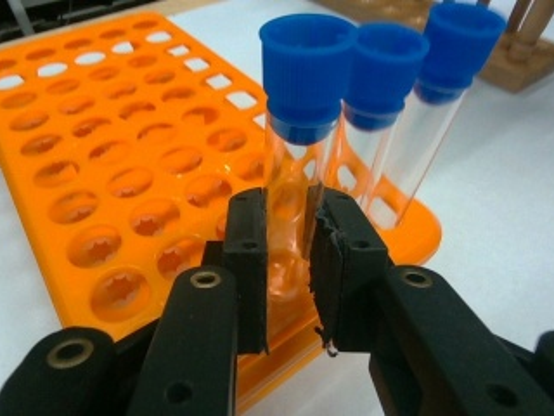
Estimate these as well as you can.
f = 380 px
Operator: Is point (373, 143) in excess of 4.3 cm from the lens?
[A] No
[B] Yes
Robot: [B]
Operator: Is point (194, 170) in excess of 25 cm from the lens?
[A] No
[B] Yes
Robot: [A]
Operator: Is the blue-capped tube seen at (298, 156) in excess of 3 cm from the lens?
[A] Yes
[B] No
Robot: [A]
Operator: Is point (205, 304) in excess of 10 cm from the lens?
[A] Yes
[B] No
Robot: [B]
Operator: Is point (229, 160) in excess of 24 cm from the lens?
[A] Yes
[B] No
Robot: [B]
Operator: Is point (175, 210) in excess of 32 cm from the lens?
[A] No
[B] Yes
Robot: [A]
